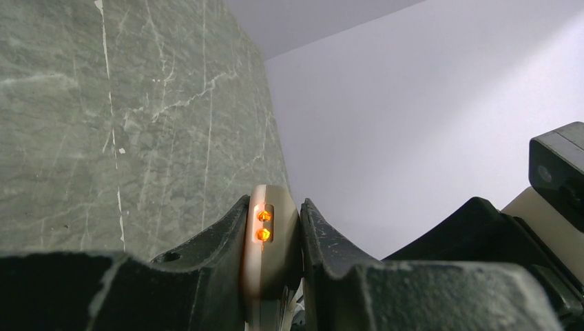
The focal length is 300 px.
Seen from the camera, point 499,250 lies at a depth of 0.171 metres.
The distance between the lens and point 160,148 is 0.347 metres.
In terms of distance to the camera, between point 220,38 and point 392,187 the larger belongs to point 392,187.
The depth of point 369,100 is 0.863 metres.
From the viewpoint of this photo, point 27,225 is 0.195 metres away.
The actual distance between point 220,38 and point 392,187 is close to 0.567 metres.
